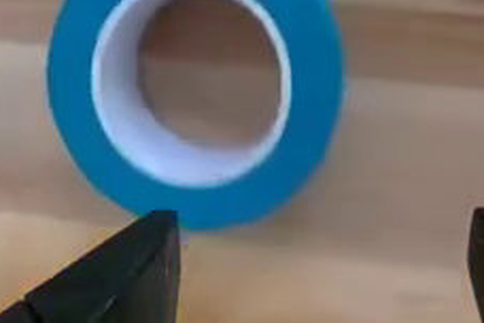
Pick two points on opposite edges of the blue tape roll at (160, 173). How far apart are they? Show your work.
True size: about 6.0 cm
Edge pixels: (54, 35), (336, 114)
Apparent size = sqrt((336 - 54)^2 + (114 - 35)^2) = 293 px
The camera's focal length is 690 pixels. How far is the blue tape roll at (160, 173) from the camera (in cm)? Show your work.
Depth = focal length * true size / apparent size = 690 * 6.0 / 293 = 14.1 cm
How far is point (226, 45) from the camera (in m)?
0.160
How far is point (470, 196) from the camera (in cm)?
15.9
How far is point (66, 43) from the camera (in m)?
0.141
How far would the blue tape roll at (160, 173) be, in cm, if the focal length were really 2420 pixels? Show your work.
Depth = focal length * true size / apparent size = 2420 * 6.0 / 293 = 49.6 cm
